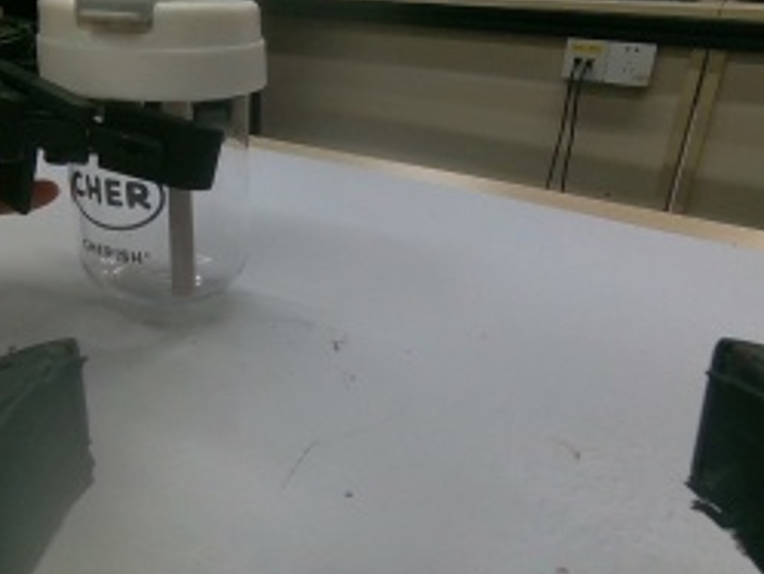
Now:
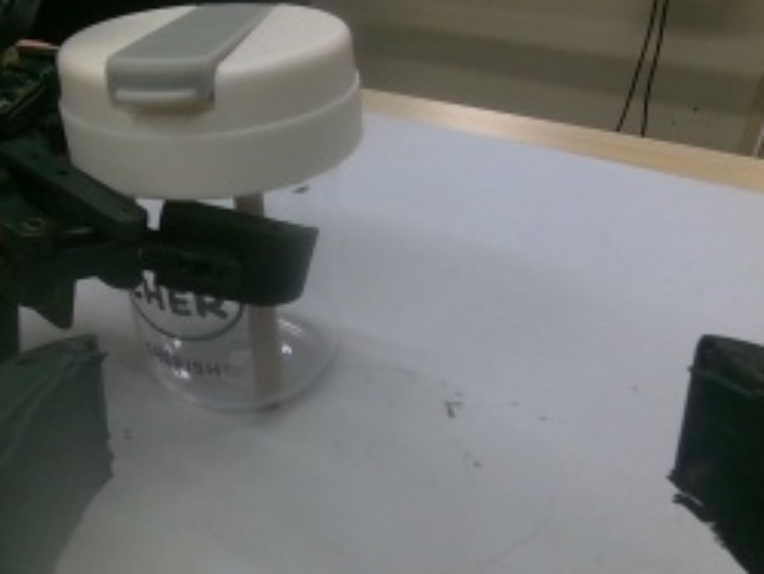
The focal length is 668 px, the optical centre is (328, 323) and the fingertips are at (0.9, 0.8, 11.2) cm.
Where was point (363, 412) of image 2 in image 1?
[266, 348]
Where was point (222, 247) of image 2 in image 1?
[150, 135]
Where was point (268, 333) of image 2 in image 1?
[185, 231]
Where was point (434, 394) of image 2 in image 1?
[324, 334]
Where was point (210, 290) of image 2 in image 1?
[138, 168]
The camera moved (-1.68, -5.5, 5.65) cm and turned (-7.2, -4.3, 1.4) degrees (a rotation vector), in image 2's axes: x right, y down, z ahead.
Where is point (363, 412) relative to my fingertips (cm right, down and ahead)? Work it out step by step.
Same point in image 1: (266, 348)
Lens distortion: small
Corrected for the turn = (266, 348) rotated by (7.2, 4.3, -1.4) degrees = (316, 265)
Shift in y = 265 − 412 = -147 px
Pixels from centre = 265 − 323 = -58 px
Depth = (focal length × move down − pixels from centre × move ahead) / shift = (668 × (-5.5) − (-58) × 5.65) / (-147) = (-3674 − (-327.7)) / (-147) = -3346.3 / (-147) = 22.8 cm
Right of the camera = (x − centre x) × depth / focal length = (363 − 328) × 22.8 / 668 = 1.2 cm
Down from the camera = (y − centre y) × depth / focal length = (412 − 323) × 22.8 / 668 = 3.0 cm
From the fingertips = (right, down, depth) − fingertips = (1.2, 3.0, 22.8) − (0.9, 0.8, 11.2) = (0.3, 2.2, 11.6) cm
Would closing now pinch that exact spot? no
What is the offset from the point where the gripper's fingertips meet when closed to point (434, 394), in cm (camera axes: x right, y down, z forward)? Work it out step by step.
Same point in image 1: (324, 334)
Lens distortion: small
Corrected for the turn = (324, 334) rotated by (7.2, 4.3, -1.4) degrees = (374, 249)
Shift in y = 249 − 394 = -145 px
Pixels from centre = 249 − 323 = -74 px
Depth = (focal length × move down − pixels from centre × move ahead) / shift = (668 × (-5.5) − (-74) × 5.65) / (-145) = (-3674 − (-418.1)) / (-145) = -3255.9 / (-145) = 22.5 cm
Right of the camera = (x − centre x) × depth / focal length = (434 − 328) × 22.5 / 668 = 3.6 cm
Down from the camera = (y − centre y) × depth / focal length = (394 − 323) × 22.5 / 668 = 2.4 cm
From the fingertips = (right, down, depth) − fingertips = (3.6, 2.4, 22.5) − (0.9, 0.8, 11.2) = (2.7, 1.6, 11.3) cm
Would closing now pinch that exact spot? no
